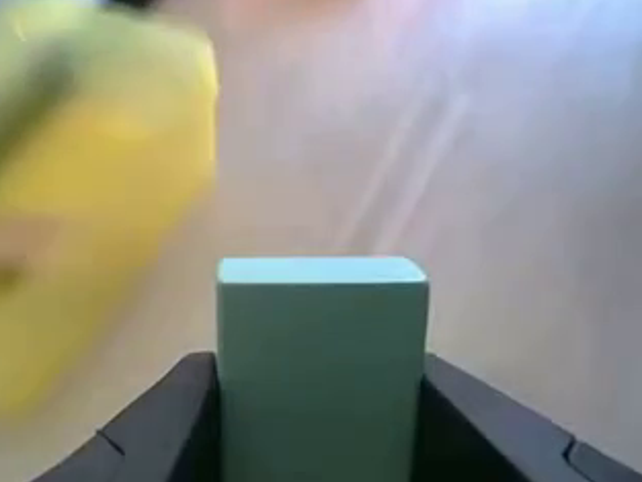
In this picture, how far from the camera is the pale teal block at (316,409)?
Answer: 9.4 cm.
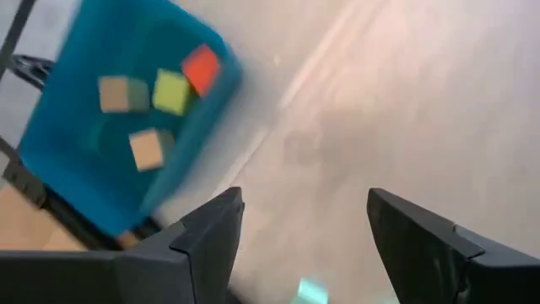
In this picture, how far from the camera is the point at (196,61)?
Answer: 22.1 cm.
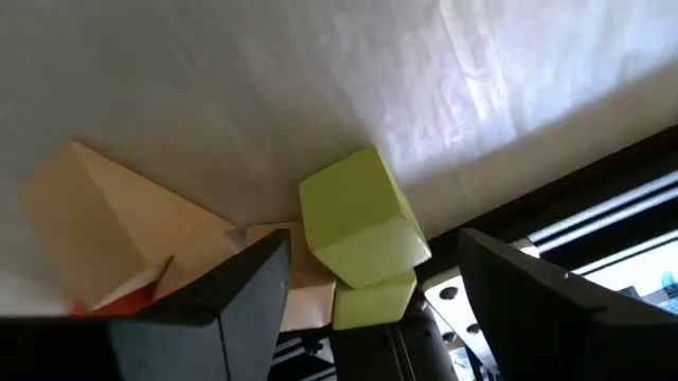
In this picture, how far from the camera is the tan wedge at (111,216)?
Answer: 9.9 cm.
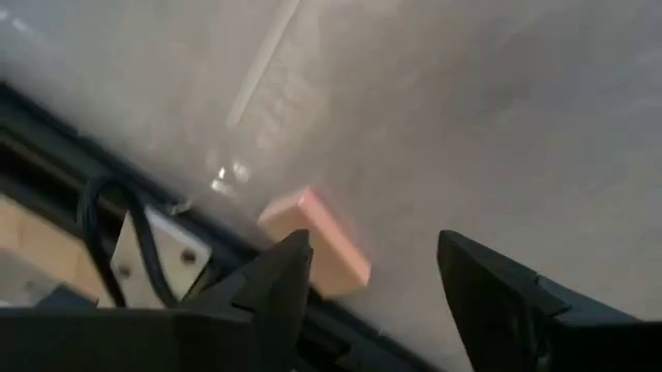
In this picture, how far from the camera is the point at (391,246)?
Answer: 18.1 cm.
